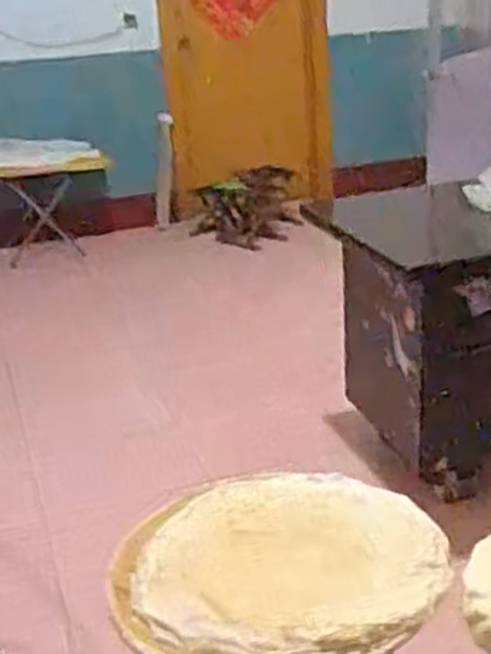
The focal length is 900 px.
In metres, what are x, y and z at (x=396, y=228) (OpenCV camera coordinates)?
(0.390, -0.252, 2.307)

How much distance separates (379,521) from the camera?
5.164 feet

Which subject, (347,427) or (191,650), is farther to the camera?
(347,427)

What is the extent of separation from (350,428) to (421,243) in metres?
0.73

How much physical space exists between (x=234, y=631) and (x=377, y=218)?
1.33 m

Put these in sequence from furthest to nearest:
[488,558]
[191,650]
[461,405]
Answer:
1. [461,405]
2. [488,558]
3. [191,650]

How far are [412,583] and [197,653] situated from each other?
380 mm

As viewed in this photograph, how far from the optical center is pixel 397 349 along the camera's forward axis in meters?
2.52

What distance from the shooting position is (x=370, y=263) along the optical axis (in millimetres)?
2392

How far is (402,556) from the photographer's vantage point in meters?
1.51

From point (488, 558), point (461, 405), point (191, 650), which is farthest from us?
point (461, 405)

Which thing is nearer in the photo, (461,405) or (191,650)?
(191,650)

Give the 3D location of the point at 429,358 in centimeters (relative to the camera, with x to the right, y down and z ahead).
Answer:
(52.0, 9.0, 250.6)

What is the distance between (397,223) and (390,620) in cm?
123.0

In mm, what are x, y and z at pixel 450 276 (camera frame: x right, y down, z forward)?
(517, -127, 2243)

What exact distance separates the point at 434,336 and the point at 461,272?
0.27 m

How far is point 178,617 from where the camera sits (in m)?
1.34

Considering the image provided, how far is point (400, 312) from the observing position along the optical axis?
2.40 m

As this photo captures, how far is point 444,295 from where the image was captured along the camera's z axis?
2321 millimetres

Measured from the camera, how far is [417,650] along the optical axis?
1.91 meters

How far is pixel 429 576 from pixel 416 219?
3.744 feet

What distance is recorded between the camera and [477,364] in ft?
8.79
